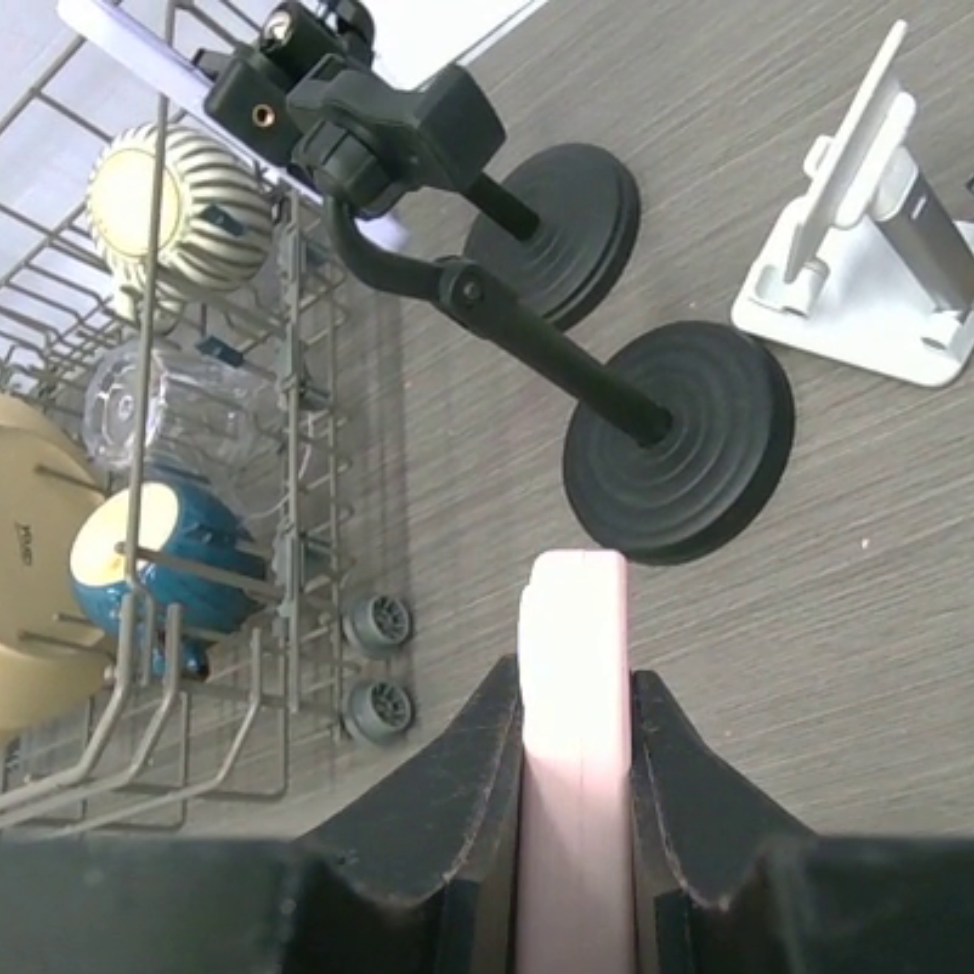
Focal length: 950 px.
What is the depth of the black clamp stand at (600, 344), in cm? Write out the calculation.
Real size ~ 25.5 cm
Endpoints: (335, 52), (756, 516)
Size in the image = sqrt((756 - 335)**2 + (516 - 52)**2) = 627 px
Depth = focal length * real size / size in the image = 950 * 25.5 / 627 = 38.6 cm
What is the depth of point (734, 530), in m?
0.395
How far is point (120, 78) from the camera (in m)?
0.610
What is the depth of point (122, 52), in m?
0.340
